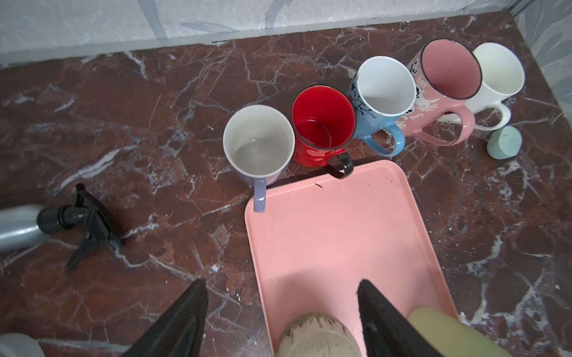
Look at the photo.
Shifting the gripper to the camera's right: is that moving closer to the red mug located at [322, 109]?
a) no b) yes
b)

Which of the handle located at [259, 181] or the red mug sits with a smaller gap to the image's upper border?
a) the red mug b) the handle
a)

